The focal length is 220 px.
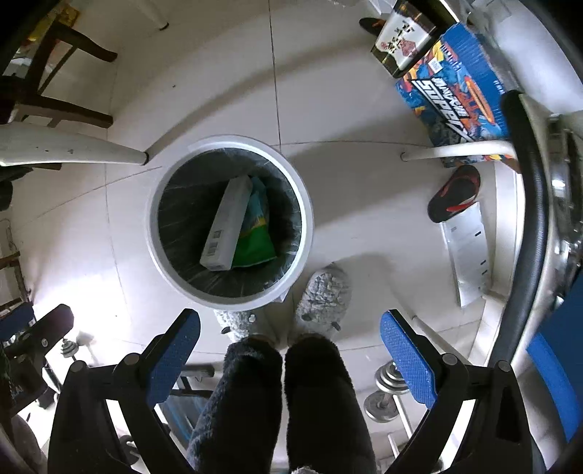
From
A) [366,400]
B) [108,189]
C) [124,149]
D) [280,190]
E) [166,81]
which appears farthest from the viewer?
[366,400]

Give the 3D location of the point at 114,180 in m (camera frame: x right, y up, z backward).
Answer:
(-0.578, 0.221, -0.547)

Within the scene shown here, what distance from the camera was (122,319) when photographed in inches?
25.53

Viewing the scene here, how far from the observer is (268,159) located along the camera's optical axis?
0.283 m

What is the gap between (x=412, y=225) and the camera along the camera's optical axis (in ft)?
1.807

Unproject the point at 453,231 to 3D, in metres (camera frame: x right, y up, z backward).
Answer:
(0.480, 0.048, -0.533)

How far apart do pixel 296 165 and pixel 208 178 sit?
0.241 m

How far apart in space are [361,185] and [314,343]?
405mm

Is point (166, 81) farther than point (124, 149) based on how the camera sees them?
Yes

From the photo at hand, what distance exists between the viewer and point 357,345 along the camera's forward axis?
632mm

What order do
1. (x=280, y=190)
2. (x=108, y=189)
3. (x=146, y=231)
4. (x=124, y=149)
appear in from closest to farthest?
(x=146, y=231) < (x=280, y=190) < (x=124, y=149) < (x=108, y=189)

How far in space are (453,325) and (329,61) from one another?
94.0 cm

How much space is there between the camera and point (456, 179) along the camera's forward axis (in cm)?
49.8

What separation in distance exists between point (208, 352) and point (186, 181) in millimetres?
567

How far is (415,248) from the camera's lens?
22.21 inches

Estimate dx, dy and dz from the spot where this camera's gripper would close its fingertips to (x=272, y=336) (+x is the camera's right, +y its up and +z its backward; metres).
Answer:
(-0.047, -0.194, -0.423)

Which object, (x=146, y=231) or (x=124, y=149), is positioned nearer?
(x=146, y=231)

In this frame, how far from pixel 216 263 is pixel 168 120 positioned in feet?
1.572

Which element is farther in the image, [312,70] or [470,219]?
[470,219]

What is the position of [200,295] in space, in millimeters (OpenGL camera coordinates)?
(-139, -74, -322)

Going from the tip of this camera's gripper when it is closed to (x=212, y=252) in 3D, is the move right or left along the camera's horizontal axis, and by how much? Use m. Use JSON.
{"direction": "left", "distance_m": 0.131}

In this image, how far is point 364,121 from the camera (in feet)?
1.626

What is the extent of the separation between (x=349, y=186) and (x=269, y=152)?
1.053 feet

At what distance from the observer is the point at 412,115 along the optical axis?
481 mm

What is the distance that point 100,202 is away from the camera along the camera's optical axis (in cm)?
56.2

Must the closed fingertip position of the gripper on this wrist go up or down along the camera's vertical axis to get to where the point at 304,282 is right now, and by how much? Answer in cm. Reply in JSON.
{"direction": "down", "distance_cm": 5.5}

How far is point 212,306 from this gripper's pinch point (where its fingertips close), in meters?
0.228
